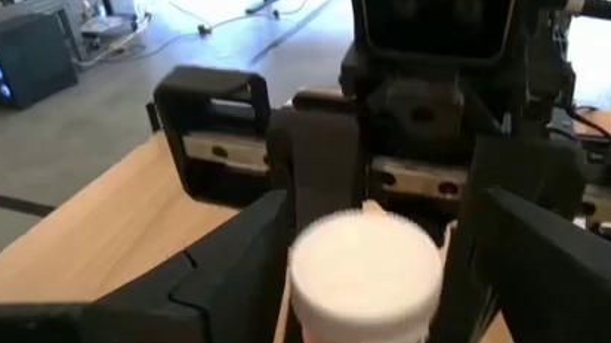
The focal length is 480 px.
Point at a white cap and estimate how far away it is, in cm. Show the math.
Location: (366, 269)
Edges: (290, 273), (440, 290)
Apparent span = √((440 - 290)² + (290 - 273)²) = 151 px
Real span ≈ 2.5 cm
Depth = focal length × real span / apparent span = 480 × 2.5 / 151 = 7.9 cm
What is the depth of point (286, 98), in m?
2.783
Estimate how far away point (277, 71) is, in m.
3.144
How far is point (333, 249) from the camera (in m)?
0.085
